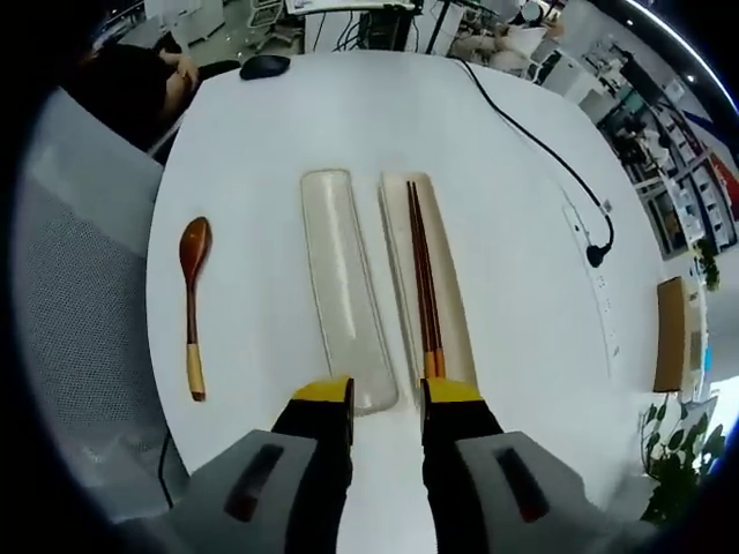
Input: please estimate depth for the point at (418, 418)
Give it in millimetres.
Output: Looks like 185 millimetres.
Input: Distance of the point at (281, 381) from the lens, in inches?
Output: It's 7.0 inches away.
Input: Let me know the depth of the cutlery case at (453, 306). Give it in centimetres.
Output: Somewhere near 20.5 centimetres.
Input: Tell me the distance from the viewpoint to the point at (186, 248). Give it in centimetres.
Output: Roughly 18.6 centimetres from the viewpoint.
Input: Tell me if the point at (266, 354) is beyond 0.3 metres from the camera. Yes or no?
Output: no
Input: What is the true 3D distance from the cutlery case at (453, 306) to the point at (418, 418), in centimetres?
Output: About 10.6 centimetres.
